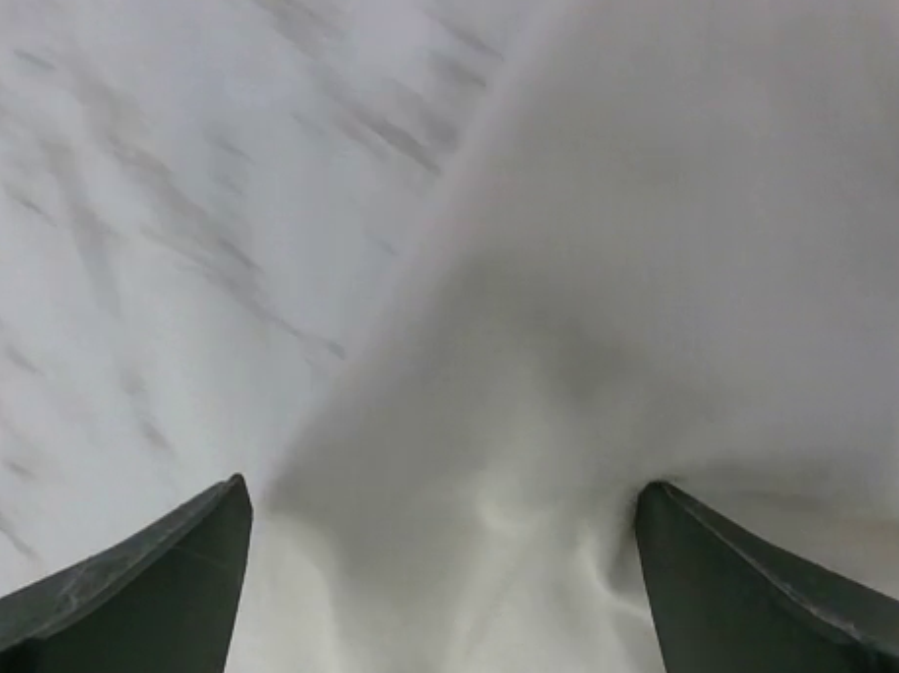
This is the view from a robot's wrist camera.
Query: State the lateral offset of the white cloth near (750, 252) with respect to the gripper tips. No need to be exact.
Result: 6 centimetres right
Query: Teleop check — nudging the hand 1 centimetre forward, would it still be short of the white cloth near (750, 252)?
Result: yes
